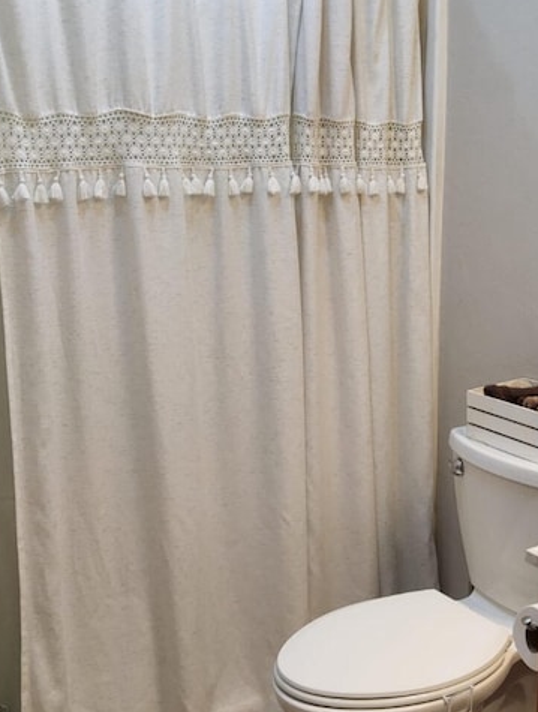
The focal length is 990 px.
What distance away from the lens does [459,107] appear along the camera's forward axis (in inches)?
87.9

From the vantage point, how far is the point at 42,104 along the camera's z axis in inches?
75.4

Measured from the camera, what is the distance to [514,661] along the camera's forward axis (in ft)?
6.04

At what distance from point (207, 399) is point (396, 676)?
0.74 m

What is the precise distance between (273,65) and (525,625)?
1.23 metres

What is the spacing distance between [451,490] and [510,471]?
512 millimetres

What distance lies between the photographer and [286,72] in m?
2.11

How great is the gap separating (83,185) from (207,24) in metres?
0.41

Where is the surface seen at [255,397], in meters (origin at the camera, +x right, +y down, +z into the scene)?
(-0.03, 0.09, 2.20)

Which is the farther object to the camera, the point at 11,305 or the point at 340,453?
the point at 340,453

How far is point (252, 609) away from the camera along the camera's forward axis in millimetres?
2265

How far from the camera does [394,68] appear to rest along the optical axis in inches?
87.9

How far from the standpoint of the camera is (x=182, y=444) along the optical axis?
6.91 feet

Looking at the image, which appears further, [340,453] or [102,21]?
[340,453]

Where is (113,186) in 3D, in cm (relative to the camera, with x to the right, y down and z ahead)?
(-30, -33, 200)

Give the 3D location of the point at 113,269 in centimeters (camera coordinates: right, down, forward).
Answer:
(-31, -17, 202)

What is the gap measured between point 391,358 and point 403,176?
424 millimetres

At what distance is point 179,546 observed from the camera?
2117 millimetres

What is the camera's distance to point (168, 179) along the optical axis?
2.03m

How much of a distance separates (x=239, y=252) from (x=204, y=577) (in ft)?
2.36
